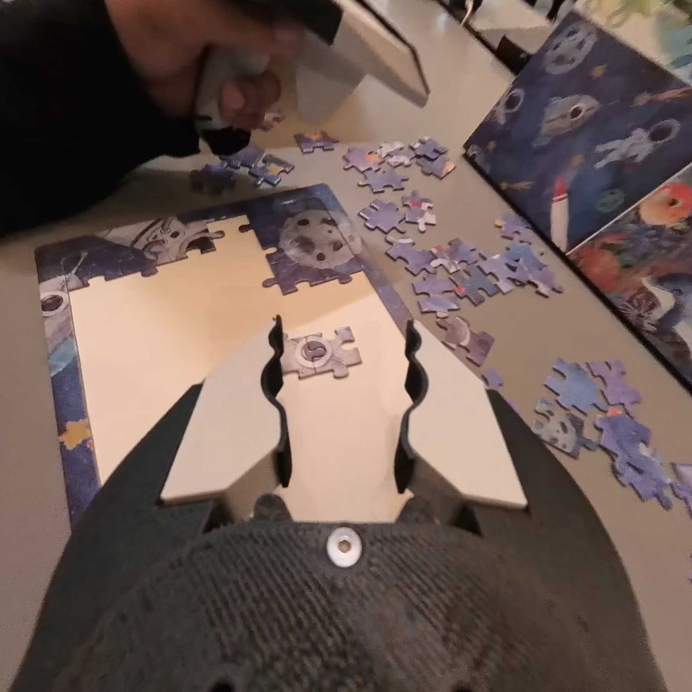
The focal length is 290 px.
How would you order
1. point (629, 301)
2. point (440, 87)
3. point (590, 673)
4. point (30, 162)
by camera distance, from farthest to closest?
1. point (440, 87)
2. point (629, 301)
3. point (30, 162)
4. point (590, 673)

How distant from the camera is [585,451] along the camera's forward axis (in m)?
0.184

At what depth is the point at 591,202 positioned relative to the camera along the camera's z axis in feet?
0.760

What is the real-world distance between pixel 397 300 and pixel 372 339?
0.039 m

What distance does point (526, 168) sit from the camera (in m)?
0.259

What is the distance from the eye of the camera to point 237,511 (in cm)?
6.5

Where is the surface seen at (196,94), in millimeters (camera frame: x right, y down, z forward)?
(-98, -165, 190)

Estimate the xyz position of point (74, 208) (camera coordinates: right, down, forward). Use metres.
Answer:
(-0.194, -0.098, 0.207)

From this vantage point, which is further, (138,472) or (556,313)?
(556,313)

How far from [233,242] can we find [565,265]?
0.276m

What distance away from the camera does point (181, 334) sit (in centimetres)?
18.3

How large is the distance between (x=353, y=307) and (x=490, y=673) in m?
0.184

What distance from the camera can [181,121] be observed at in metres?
0.202

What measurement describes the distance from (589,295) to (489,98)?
28.4cm

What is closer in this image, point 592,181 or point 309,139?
point 592,181

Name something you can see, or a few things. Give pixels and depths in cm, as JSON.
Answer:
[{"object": "round porthole", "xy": [322, 354], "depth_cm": 18.9}]

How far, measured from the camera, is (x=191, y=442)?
0.072 metres

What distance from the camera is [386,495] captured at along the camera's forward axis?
15.9 cm
